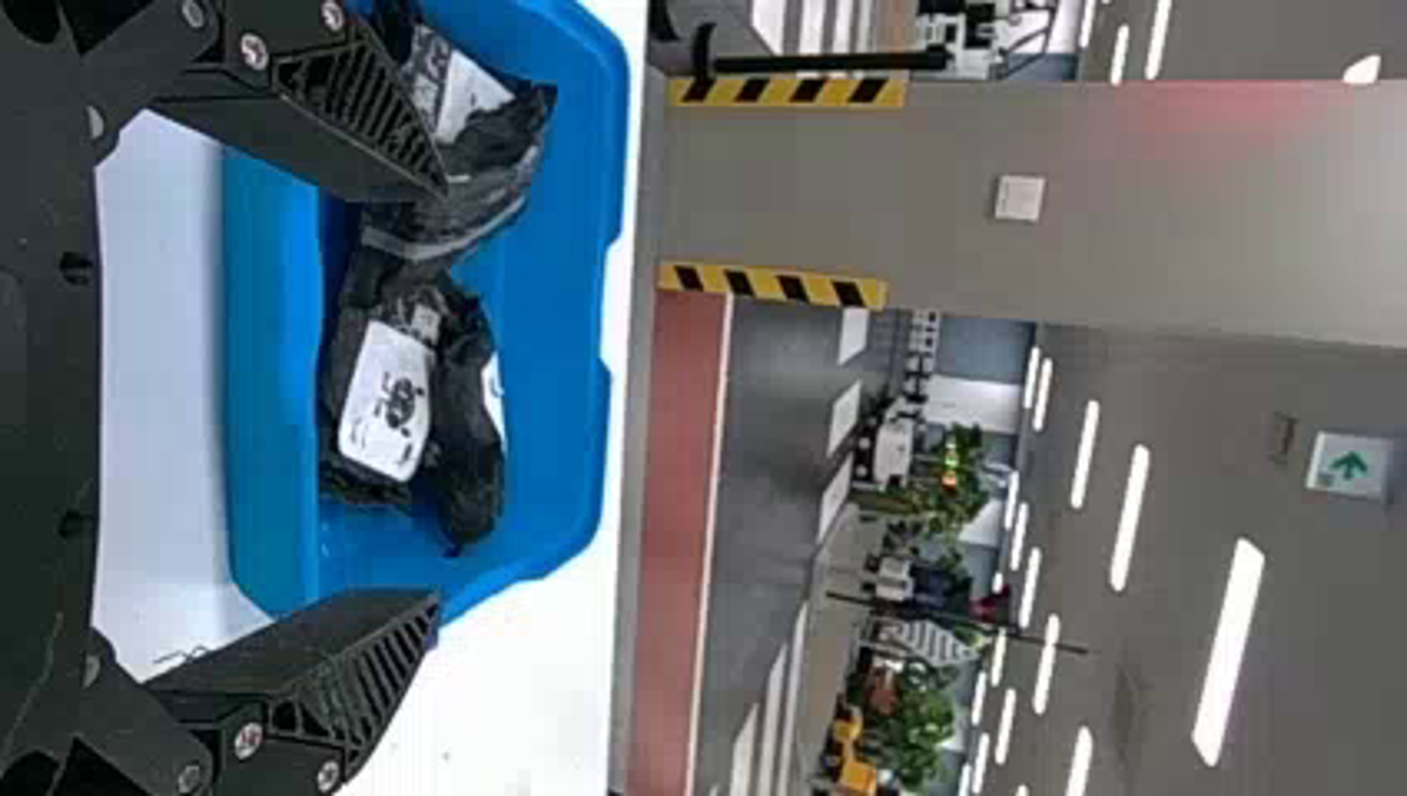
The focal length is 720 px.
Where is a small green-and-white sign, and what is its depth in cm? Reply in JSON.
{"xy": [1352, 465], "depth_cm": 270.7}
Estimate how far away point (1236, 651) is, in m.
3.794
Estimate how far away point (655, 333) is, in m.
2.746
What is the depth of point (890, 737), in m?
10.658
